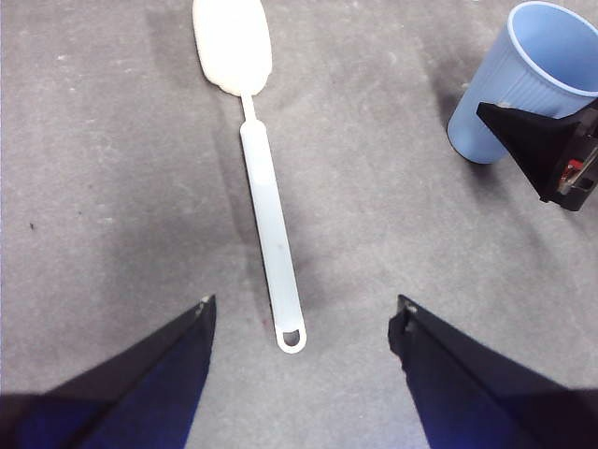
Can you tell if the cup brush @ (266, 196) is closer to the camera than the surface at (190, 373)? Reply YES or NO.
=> NO
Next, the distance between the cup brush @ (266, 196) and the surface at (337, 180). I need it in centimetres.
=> 6.9 centimeters
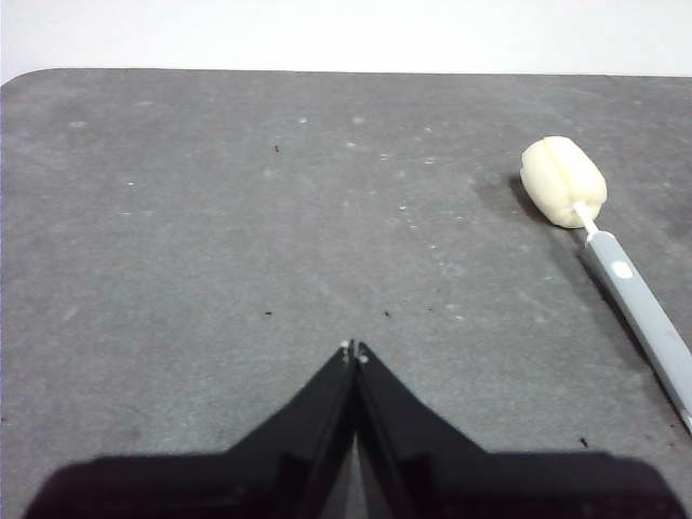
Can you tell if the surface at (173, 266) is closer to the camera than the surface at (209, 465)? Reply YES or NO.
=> NO
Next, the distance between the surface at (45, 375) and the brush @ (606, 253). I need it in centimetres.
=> 34.0 centimeters
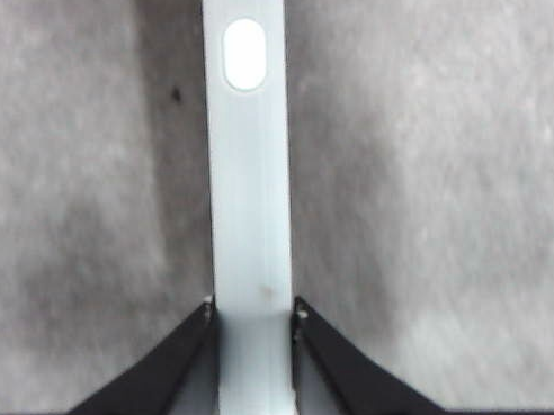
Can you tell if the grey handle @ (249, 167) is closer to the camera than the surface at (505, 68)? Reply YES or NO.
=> YES
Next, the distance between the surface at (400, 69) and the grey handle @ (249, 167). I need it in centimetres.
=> 5.6 centimeters
